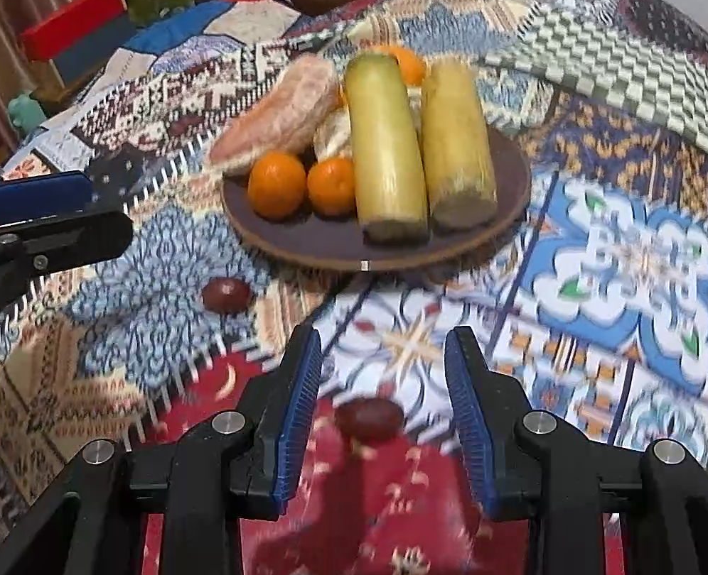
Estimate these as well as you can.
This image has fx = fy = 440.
Please report the distance between the lens and pixel (692, 256).
Options: 0.320 metres | 0.210 metres
0.210 metres
Tell me how far into the scene pixel (428, 445) sits, measured from the camera.
Options: 0.169 metres | 0.092 metres
0.169 metres
Which one is more in the foreground, pixel (75, 502) or pixel (213, 227)?
Options: pixel (213, 227) | pixel (75, 502)
pixel (75, 502)
Which is the more faraway one, pixel (669, 351) or pixel (305, 543)?
Options: pixel (669, 351) | pixel (305, 543)
pixel (669, 351)
So how far is pixel (669, 351) from pixel (213, 227)?
Options: 0.559 metres | 0.271 metres
0.271 metres
